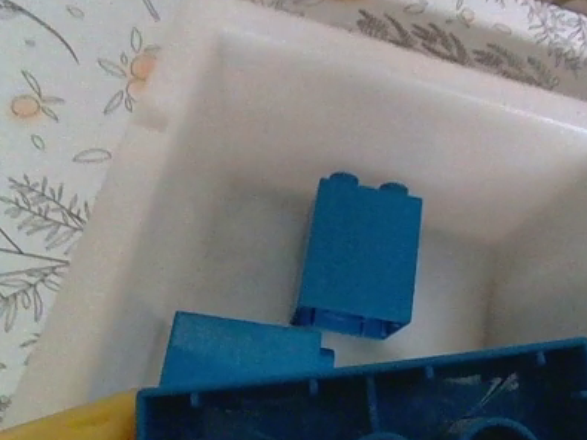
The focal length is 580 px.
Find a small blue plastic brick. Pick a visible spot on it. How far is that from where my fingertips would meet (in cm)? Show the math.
Where the fingertips would meet: at (378, 413), depth ≈ 9.4 cm
Small blue plastic brick: at (357, 289), depth ≈ 15.9 cm
Ahead = object depth - fingertip depth = 15.9 - 9.4 = 6.5 cm
Right of the fingertips ≈ -0.5 cm
Down from the fingertips ≈ -1.0 cm
Total distance = √(ahead² + right² + down²) = √(6.5² + (-0.5)² + (-1.0)²) = 6.6 cm
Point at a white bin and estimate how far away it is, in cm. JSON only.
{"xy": [265, 103], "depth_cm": 15.0}
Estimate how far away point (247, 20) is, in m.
0.133
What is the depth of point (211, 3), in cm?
13.3
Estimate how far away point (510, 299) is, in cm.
18.3
